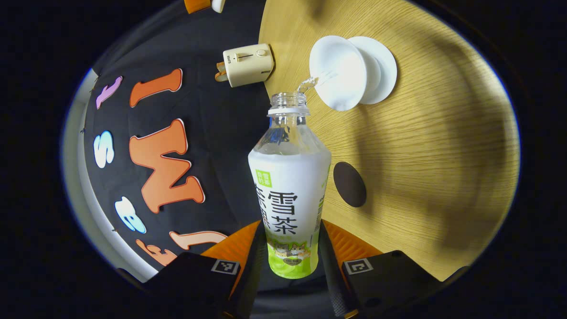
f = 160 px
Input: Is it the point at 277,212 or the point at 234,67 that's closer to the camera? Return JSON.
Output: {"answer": "point at 277,212"}
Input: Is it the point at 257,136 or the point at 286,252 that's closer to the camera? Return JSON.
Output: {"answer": "point at 286,252"}
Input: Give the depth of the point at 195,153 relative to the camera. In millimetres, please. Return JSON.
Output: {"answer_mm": 515}
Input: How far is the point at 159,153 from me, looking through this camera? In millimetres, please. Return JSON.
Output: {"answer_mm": 458}
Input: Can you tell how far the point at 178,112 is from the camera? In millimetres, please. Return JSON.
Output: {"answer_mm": 462}
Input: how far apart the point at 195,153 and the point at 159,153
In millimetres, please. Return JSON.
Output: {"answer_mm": 167}
